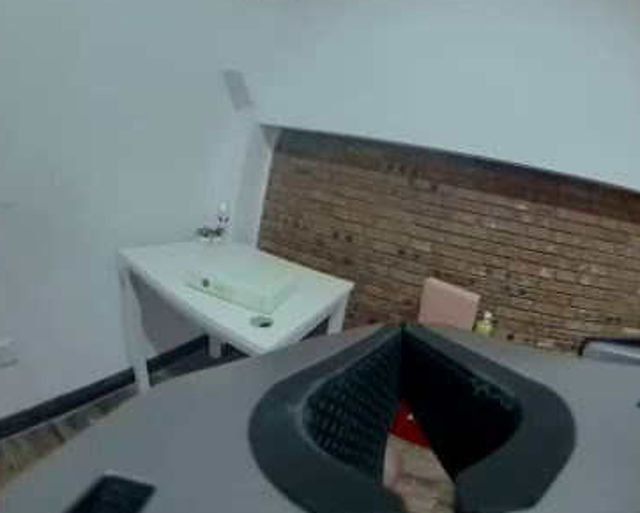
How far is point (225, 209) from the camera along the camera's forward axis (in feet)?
4.764

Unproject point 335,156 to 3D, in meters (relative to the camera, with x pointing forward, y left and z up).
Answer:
(1.404, -0.066, 0.542)

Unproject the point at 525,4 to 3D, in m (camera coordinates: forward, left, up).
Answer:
(0.639, -0.896, 1.173)

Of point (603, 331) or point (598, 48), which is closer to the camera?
point (598, 48)

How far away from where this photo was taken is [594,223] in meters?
0.836

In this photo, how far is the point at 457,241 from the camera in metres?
1.175

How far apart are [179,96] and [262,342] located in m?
1.155

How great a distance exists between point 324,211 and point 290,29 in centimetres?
110.2

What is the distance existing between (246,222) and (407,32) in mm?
1368

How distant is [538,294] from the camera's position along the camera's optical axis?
1029mm

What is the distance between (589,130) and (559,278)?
0.730m

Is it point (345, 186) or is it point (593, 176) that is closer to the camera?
point (593, 176)

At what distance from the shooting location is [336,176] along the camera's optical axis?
141.6cm

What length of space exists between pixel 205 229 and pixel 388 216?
0.922 m

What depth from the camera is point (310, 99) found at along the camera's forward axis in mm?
1255

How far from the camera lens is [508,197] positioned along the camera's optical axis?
1022mm

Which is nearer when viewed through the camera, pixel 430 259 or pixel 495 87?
pixel 495 87

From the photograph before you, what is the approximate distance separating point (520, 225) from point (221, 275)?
1278 millimetres

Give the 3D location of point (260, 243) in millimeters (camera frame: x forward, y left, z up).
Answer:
(1728, 370, 77)

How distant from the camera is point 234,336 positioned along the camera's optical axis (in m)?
0.769

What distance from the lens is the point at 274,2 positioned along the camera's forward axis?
1.126m
